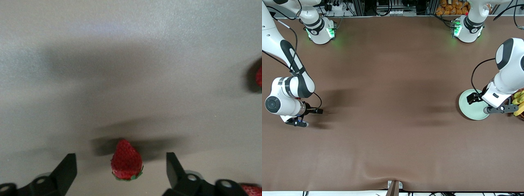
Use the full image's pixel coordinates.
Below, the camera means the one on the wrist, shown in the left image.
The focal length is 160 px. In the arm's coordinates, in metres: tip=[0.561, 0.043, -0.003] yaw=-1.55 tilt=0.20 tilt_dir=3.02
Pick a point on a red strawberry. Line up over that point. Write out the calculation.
Red strawberry: at (127, 160)
Spot straight below the gripper: (121, 155)
Gap right in the picture ~ 0.007 m
Gap up in the picture ~ 0.006 m, ignoring height (the point only appears below the landing spot because of the viewpoint)
Picture right, in the arm's axes = (cos(yaw), sin(yaw)) = (cos(-1.55), sin(-1.55)) = (0.021, -1.000)
Picture up, in the arm's axes = (-sin(yaw), cos(yaw)) = (1.000, 0.021)
Move = gap right * picture right + gap up * picture up = 0.007 * (0.021, -1.000) + 0.006 * (1.000, 0.021) = (0.006, -0.007) m
Target = tip + move = (0.561, 0.043) + (0.006, -0.007) = (0.567, 0.036) m
Length of the move = sqrt(0.006**2 + (-0.007)**2) = 0.009 m
Lined up before moving (within 0.02 m)? 0.009 < 0.02, so yes
